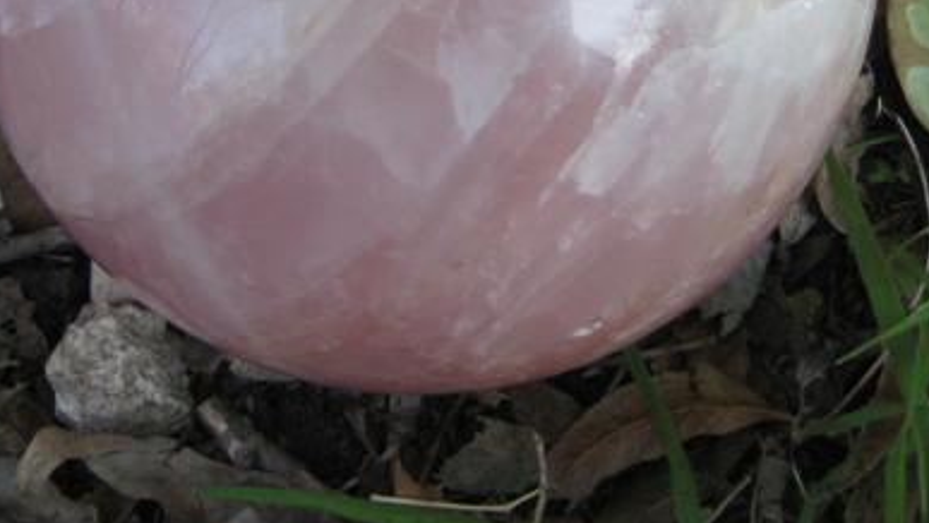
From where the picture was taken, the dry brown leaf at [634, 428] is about 57 centimetres away.
